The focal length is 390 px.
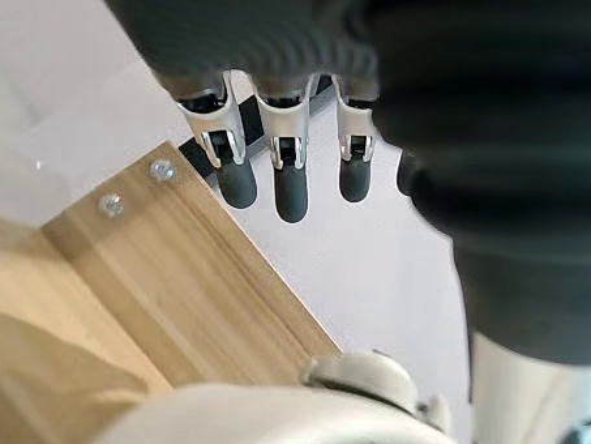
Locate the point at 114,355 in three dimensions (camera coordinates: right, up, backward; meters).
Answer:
(-0.059, -0.044, -0.130)

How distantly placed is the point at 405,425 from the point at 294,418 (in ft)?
0.111

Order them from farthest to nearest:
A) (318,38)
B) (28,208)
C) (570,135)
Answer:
(28,208) → (318,38) → (570,135)

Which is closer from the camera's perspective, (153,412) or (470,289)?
(470,289)

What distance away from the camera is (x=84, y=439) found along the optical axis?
0.274ft

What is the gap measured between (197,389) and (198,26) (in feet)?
0.346

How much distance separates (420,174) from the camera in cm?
6.1

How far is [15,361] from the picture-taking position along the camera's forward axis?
92mm

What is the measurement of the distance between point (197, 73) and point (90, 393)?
3.32 inches

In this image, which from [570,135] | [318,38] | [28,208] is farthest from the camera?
[28,208]

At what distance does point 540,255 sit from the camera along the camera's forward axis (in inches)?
1.83

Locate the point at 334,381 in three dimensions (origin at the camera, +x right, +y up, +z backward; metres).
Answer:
(0.013, -0.051, -0.121)

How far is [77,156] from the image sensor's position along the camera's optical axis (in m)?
0.226

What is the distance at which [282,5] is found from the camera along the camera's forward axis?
0.198 ft

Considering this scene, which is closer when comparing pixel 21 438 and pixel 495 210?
pixel 495 210

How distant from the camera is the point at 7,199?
0.203 metres

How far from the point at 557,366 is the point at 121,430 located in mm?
75

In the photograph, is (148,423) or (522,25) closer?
(522,25)

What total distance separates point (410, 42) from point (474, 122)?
13 millimetres

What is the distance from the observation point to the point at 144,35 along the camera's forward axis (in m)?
0.074

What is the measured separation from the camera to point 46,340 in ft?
0.354

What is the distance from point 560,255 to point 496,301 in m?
0.010

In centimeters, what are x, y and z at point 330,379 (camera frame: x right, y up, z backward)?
(1.1, -5.0, -12.1)
